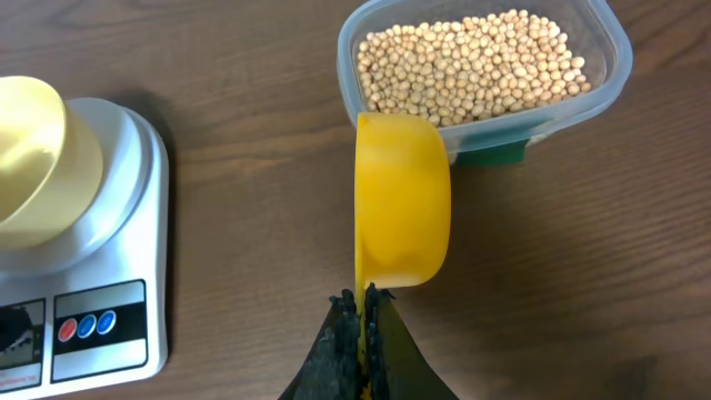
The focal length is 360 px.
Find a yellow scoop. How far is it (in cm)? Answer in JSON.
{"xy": [403, 195], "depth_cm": 10.7}
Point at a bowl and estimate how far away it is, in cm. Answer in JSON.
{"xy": [36, 199], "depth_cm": 20.6}
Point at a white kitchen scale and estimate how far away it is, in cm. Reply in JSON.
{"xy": [84, 281], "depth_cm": 24.6}
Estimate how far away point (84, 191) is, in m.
0.238
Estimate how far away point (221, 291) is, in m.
0.253
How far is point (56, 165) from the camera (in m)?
0.212
